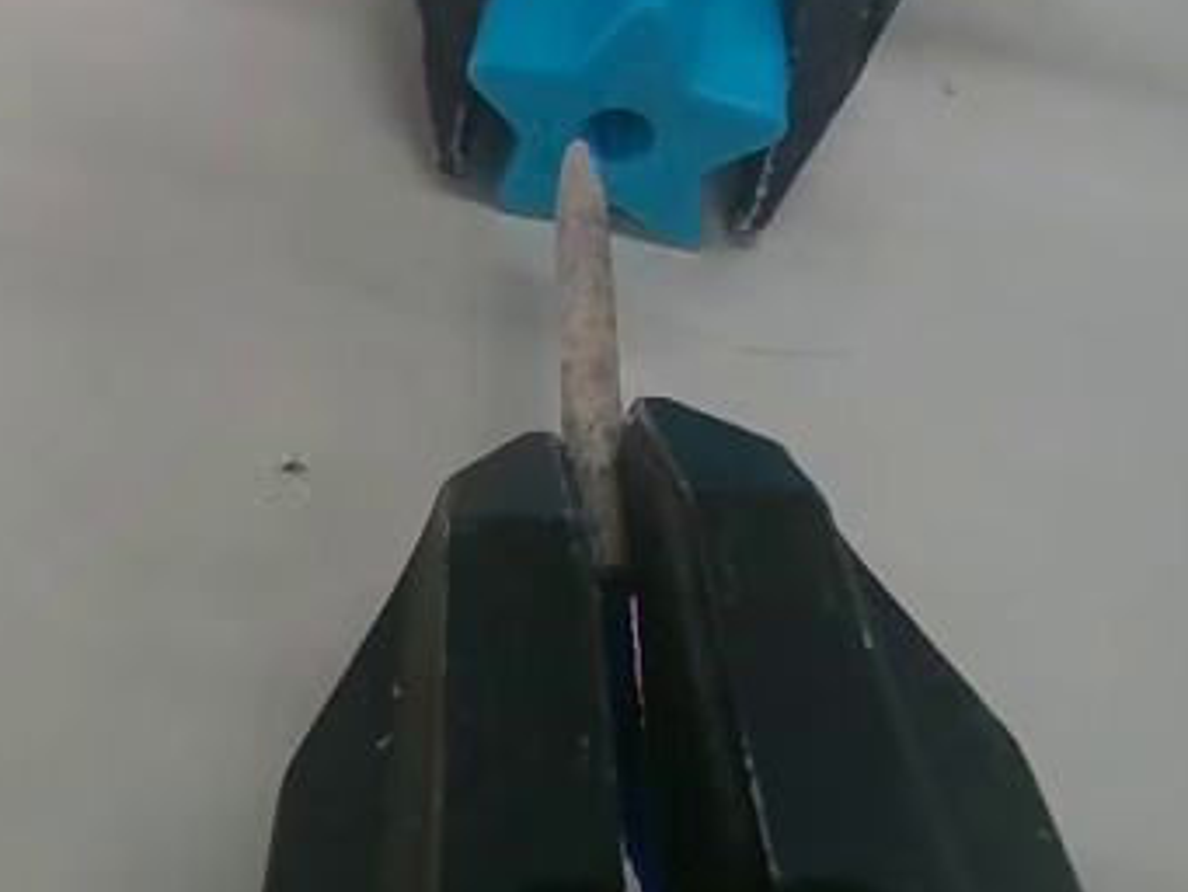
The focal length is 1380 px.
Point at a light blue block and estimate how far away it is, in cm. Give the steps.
Location: (635, 26)
Edges: (475, 45), (785, 45)
Apparent size = 785 - 475 = 310 px
Actual size ≈ 3.5 cm
Distance from the camera = focal length · actual size / apparent size = 1380 · 3.5 / 310 = 15.6 cm
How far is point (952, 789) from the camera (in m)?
0.062
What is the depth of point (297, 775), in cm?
6.7
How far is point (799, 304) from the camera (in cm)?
15.9
